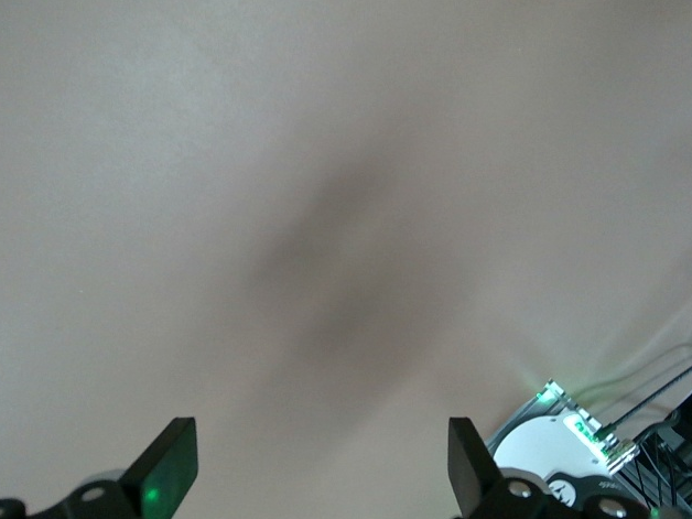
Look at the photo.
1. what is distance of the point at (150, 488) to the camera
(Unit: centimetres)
Somewhere near 11.8 cm.
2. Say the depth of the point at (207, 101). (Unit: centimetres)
Its depth is about 41.7 cm.
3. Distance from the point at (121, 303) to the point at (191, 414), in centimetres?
Around 16.0 cm, point to point.
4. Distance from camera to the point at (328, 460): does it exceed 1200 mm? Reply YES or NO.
NO
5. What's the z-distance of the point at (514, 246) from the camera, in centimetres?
Roughly 54.5 cm.
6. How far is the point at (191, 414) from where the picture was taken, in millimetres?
512 mm.
